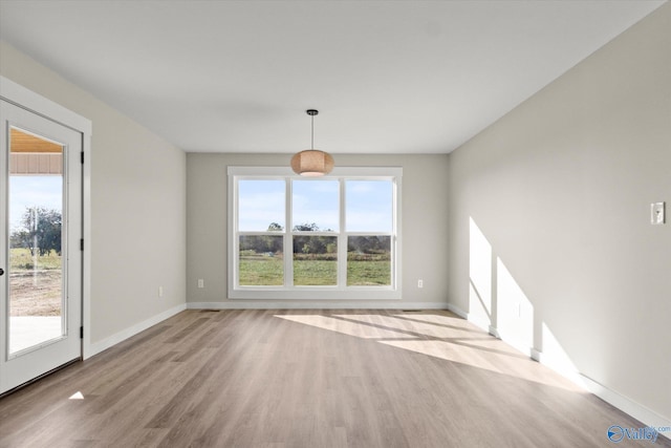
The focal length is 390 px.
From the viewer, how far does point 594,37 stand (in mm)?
2756

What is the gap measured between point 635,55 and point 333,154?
4.50 meters

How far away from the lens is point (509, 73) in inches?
133

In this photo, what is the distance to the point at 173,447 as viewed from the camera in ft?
7.25

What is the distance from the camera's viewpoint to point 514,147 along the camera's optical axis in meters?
4.30

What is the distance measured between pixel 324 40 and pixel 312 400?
2.59m

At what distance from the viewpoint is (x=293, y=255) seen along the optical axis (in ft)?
21.8

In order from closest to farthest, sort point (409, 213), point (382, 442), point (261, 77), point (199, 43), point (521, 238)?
point (382, 442) < point (199, 43) < point (261, 77) < point (521, 238) < point (409, 213)

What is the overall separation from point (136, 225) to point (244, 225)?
205cm

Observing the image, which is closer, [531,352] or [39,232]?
[39,232]

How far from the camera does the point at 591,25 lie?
102 inches

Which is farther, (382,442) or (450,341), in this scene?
(450,341)

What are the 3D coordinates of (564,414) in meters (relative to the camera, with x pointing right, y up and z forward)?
(1.54, -1.28, 2.64)

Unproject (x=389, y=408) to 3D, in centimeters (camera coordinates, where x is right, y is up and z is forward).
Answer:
(37, -128, 272)

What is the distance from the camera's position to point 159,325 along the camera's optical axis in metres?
5.22

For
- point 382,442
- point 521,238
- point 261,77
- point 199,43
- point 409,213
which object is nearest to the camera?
point 382,442

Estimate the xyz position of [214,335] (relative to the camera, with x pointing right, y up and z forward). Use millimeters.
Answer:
(-1467, -1346, 4750)

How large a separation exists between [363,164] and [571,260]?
12.7ft

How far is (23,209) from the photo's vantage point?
3080 mm

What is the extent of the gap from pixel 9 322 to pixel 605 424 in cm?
419

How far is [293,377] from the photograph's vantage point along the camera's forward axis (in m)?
3.32

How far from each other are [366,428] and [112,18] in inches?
120

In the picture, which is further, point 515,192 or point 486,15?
point 515,192
